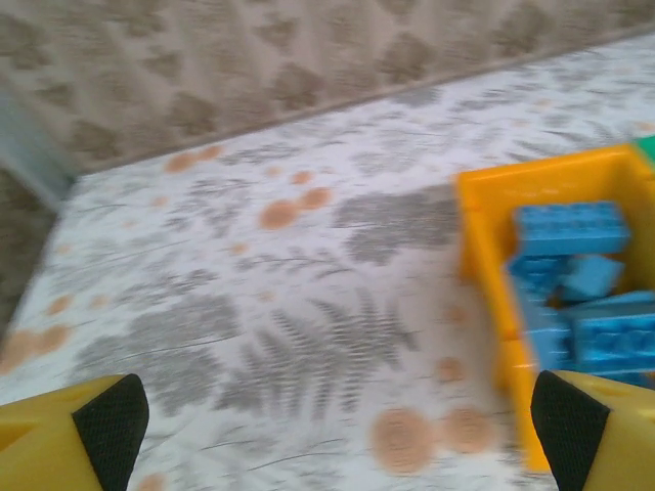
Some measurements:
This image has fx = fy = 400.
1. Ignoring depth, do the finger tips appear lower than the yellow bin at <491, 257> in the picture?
yes
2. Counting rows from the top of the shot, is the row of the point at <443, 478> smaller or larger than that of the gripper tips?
larger
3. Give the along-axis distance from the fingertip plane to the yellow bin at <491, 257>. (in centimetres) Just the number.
13.8
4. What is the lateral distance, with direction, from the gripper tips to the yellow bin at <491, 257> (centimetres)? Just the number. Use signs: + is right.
9.2
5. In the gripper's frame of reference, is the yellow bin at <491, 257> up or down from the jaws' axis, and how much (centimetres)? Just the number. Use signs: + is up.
-3.6
